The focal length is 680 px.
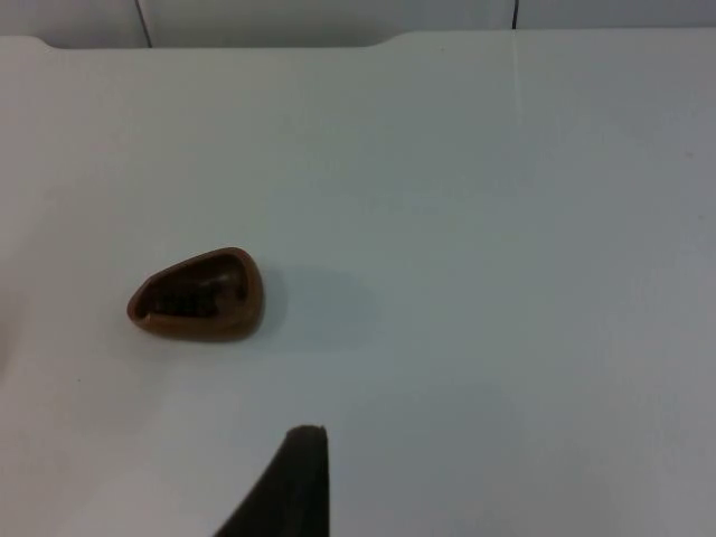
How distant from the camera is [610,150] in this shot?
23.23 inches

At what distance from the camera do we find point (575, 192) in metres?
0.56

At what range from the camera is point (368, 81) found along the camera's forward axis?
679 mm

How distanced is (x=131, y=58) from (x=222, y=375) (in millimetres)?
429

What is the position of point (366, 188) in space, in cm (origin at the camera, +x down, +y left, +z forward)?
(-8.4, -0.8, 57.7)

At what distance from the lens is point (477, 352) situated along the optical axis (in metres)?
0.46

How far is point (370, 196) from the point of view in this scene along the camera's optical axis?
57.0cm

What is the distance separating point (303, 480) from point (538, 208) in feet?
1.60

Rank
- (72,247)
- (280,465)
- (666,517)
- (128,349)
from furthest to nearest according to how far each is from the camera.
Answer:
(72,247) → (128,349) → (666,517) → (280,465)

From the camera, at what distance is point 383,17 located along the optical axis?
72.8cm

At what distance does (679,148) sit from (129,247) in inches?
18.38

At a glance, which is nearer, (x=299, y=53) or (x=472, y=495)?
(x=472, y=495)

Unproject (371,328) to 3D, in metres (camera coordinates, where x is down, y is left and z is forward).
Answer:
(0.029, -0.011, 0.481)

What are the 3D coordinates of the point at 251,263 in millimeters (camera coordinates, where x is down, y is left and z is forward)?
(-18, 77, 501)

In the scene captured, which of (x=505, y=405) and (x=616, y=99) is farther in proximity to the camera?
(x=616, y=99)

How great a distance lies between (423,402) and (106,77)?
1.627 feet

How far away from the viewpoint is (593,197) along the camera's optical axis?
0.55 m

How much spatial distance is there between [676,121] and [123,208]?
0.49 meters

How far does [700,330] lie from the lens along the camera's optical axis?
1.523ft

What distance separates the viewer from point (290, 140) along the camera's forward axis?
62.5 centimetres

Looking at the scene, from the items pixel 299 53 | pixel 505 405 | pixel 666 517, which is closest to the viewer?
pixel 666 517

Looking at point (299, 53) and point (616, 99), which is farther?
point (299, 53)

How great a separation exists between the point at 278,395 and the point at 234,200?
0.651ft
